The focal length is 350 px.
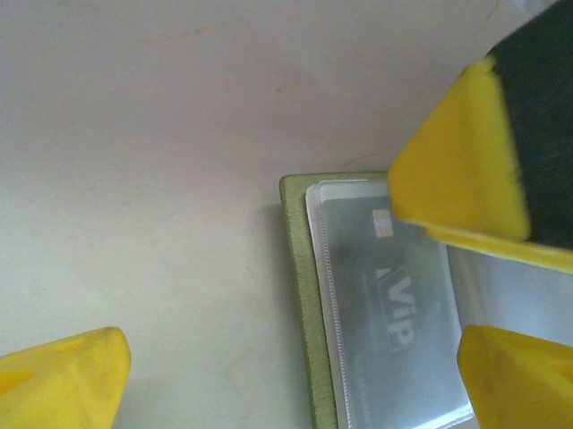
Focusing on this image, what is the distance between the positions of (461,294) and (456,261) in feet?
0.04

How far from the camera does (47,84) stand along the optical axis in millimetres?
133

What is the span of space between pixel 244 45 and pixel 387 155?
8.1cm

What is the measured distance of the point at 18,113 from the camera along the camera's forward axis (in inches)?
5.07

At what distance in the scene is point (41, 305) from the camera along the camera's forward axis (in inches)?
4.75

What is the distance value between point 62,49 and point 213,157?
7.2 cm

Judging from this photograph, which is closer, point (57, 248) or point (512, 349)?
point (512, 349)

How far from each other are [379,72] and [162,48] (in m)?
0.10

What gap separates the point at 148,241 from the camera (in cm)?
13.2

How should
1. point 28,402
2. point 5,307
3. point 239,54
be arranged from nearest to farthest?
point 28,402
point 5,307
point 239,54

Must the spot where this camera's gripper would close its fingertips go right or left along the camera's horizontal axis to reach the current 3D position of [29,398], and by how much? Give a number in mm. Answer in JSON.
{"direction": "left", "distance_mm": 47}

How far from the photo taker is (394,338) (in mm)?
129

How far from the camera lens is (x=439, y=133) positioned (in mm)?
74

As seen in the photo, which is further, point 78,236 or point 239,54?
point 239,54

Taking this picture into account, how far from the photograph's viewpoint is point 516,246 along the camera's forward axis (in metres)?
0.06

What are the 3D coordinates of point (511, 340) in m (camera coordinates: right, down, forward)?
(0.051, 0.029, 0.079)

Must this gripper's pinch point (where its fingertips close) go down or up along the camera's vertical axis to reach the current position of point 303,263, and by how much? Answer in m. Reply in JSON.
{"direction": "up", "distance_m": 0.018}

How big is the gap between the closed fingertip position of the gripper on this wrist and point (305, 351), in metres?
0.03

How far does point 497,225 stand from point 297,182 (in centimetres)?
7.7

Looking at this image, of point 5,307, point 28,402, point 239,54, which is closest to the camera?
point 28,402

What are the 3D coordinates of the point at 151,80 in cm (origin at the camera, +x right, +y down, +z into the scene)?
(-5.5, -5.4, 14.3)

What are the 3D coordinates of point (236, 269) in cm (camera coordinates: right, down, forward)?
(-2.0, 2.2, 13.9)

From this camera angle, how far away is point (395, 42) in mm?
176

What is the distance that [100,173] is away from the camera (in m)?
0.13

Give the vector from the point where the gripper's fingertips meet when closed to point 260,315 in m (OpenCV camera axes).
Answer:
(-0.012, 0.005, 0.044)

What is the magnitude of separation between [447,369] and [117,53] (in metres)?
0.18
